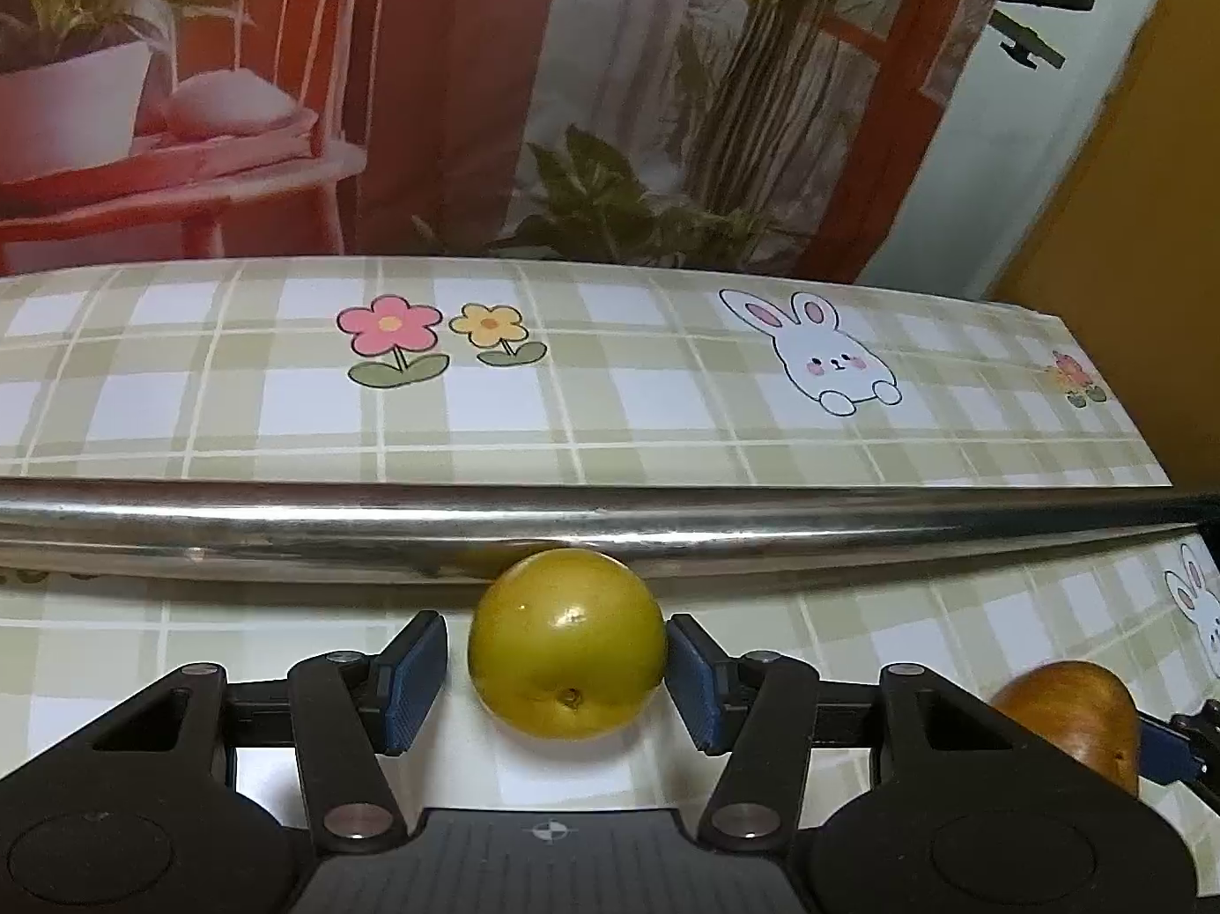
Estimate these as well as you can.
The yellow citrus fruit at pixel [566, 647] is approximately 2 inches in width.
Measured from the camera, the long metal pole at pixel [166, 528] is 6 inches away.
